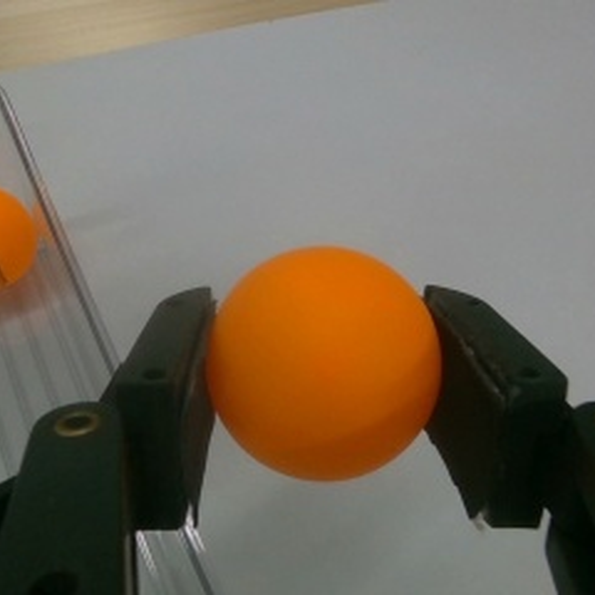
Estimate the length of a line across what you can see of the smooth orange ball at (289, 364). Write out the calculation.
Physical size ~ 3.5 cm
Edges: (207, 364), (440, 364)
Size in the image = 440 - 207 = 233 px
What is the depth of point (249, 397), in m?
0.08
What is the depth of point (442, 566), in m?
0.19
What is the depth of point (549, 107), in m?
0.35
